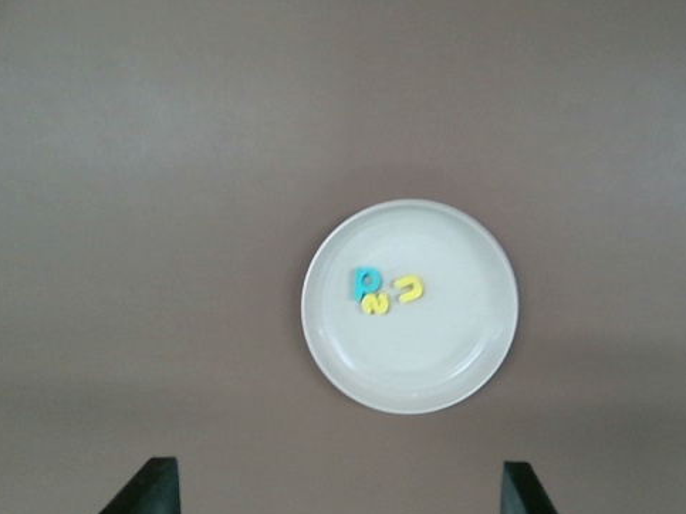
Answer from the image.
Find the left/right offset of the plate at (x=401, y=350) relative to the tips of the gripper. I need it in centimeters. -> 3.3 cm to the right
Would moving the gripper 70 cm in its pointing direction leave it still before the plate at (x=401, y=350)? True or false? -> false
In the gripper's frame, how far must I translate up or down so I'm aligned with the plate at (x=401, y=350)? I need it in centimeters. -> 5.6 cm down
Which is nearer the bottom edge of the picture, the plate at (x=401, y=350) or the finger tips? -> the finger tips
